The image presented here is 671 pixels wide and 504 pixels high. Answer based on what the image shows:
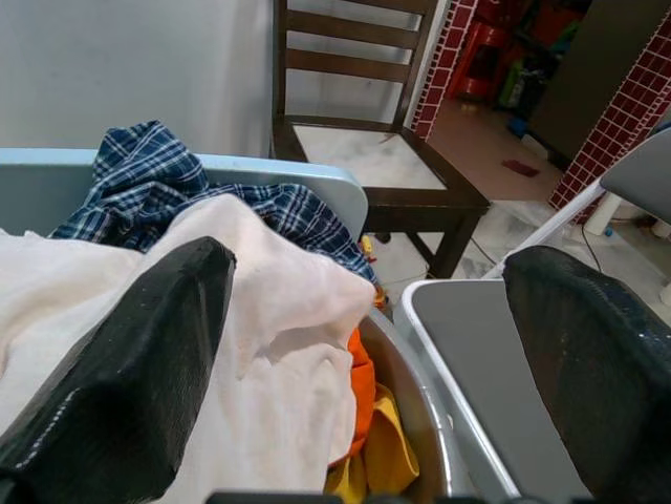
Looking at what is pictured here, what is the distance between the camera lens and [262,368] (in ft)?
0.655

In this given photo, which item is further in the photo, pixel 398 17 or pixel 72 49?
pixel 398 17

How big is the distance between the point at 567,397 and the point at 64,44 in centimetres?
109.9

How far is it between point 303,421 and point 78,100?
1010 millimetres

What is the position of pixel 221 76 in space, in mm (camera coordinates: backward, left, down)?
(-1002, 276, -402)

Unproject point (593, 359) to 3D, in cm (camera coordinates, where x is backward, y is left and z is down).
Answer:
(-7.1, -4.3, 1.9)

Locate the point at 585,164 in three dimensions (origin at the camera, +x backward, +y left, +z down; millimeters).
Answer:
(-1607, -946, -309)

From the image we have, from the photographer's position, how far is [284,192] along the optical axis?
0.348m

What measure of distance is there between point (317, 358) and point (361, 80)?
1.002 m

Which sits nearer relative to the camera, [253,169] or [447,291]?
[253,169]

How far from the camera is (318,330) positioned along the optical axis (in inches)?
9.41

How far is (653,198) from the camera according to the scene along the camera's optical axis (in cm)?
61.8

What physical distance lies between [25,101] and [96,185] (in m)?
0.880

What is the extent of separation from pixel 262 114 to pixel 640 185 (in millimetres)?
826

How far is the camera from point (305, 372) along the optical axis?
223 mm

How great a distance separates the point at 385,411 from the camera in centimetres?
29.6

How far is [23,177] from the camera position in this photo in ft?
1.014

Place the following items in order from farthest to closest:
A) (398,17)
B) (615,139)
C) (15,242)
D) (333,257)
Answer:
(615,139)
(398,17)
(333,257)
(15,242)

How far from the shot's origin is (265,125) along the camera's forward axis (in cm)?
110.3

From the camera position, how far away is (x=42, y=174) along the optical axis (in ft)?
1.020

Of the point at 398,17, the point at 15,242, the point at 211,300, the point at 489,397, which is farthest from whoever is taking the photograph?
the point at 398,17

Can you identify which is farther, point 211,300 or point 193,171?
point 193,171

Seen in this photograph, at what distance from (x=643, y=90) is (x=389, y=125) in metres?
0.984
